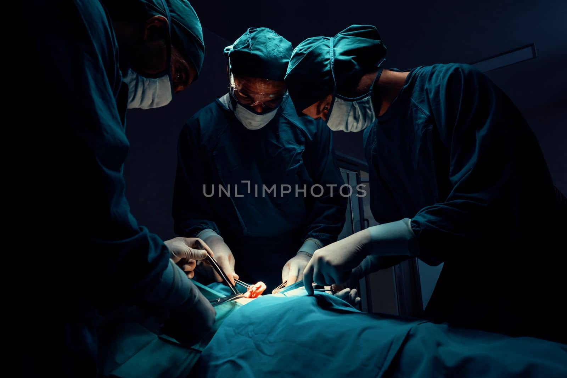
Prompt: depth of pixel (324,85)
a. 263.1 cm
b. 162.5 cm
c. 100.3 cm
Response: c

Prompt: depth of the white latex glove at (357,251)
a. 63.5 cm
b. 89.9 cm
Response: b

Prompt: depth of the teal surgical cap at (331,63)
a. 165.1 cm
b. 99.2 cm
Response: b

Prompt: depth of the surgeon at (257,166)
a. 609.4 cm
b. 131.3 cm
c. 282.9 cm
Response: b

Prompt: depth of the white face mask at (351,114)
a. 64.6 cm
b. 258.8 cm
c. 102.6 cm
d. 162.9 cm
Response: c

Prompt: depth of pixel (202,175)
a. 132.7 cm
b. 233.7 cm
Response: a

